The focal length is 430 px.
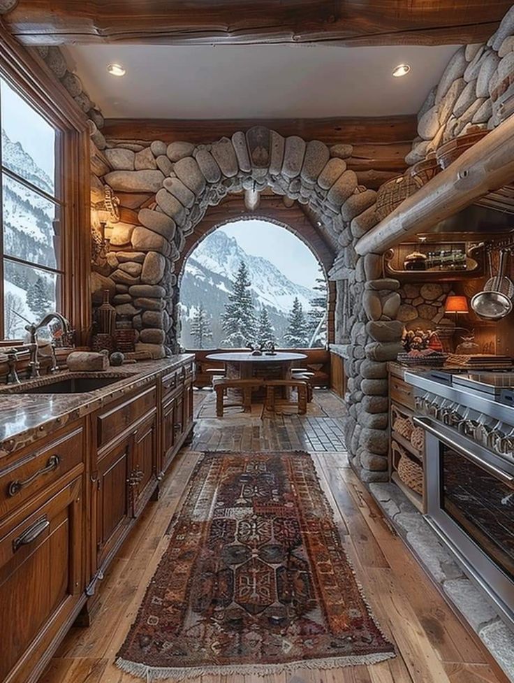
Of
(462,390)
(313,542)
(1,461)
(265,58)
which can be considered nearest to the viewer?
(1,461)

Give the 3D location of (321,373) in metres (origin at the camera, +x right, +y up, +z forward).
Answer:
(1.31, -0.65, 8.62)

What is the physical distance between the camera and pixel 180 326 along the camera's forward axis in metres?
7.77

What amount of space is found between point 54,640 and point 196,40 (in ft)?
9.53

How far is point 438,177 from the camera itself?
6.85 ft

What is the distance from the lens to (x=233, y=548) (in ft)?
7.52

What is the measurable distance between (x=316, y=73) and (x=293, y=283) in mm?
7098

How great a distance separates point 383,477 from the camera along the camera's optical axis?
3.23m

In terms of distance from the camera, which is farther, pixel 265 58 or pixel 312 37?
pixel 265 58

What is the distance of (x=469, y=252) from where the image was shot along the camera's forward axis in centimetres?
322

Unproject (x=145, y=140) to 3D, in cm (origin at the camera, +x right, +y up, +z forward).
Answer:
(-100, 181, 383)

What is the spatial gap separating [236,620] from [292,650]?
0.90 ft

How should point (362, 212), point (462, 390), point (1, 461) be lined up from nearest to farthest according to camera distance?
point (1, 461), point (462, 390), point (362, 212)

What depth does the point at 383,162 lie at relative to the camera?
3.68 meters

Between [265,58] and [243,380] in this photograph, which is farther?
[243,380]

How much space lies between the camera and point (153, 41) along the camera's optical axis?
244 cm

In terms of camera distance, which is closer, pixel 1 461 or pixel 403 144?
pixel 1 461

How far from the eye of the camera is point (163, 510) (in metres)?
2.79

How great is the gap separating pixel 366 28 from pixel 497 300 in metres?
1.74

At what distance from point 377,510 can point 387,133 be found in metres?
3.11

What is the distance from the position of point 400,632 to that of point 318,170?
329cm

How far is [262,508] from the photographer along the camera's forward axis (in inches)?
110

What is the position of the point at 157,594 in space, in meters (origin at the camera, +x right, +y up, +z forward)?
(-0.44, -1.13, 1.90)
